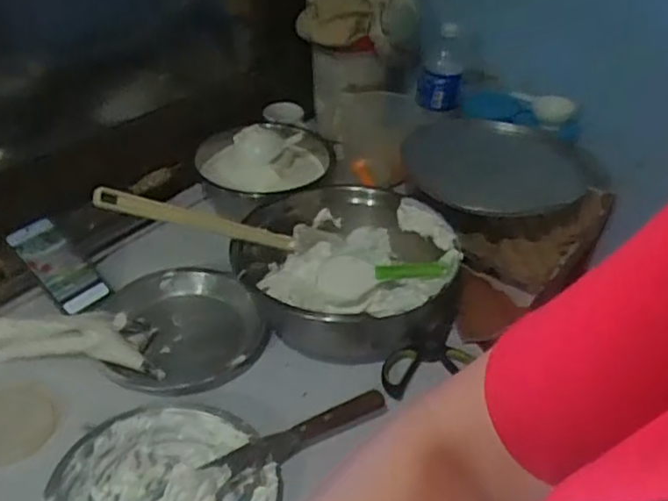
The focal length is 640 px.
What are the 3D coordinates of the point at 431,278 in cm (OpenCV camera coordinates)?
(12.5, 3.6, 81.4)

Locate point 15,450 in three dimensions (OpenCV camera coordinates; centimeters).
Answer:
(-39.3, 24.7, 78.2)

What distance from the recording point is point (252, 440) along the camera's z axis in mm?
741

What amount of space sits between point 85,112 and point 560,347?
3.603 feet

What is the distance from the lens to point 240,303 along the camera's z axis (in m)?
0.97

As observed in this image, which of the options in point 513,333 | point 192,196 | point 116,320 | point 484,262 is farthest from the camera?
point 192,196

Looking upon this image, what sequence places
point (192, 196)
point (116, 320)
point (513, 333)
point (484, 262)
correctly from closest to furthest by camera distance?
point (513, 333), point (116, 320), point (484, 262), point (192, 196)

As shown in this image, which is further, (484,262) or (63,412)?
(484,262)

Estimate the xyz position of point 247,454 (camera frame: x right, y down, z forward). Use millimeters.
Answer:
(-100, 236, 732)

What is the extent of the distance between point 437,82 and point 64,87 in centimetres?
68.6

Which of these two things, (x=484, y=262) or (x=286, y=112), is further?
(x=286, y=112)

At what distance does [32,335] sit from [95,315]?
0.09 meters

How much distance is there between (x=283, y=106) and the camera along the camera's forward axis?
1.31 m

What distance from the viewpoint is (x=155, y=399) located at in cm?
82.1

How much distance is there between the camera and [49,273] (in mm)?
937

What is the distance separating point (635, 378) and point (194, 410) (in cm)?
60.5

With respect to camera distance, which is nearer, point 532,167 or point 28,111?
point 28,111

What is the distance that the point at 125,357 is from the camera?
2.755 feet

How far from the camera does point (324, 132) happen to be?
147.6cm

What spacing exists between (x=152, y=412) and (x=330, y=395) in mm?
244

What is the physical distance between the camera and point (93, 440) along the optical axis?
750 millimetres

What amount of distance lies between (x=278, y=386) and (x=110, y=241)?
1.541ft

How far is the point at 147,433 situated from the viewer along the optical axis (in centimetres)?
76.8
